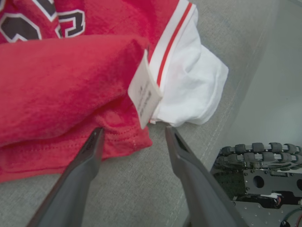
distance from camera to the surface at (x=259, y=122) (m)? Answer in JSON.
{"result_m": 0.691}
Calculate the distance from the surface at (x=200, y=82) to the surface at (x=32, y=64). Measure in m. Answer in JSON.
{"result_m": 0.137}
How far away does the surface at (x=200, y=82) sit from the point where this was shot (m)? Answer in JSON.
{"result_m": 0.153}
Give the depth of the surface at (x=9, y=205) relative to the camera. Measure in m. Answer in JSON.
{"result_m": 0.095}
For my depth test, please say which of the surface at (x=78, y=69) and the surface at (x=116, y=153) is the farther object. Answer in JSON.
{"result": "surface at (x=116, y=153)"}
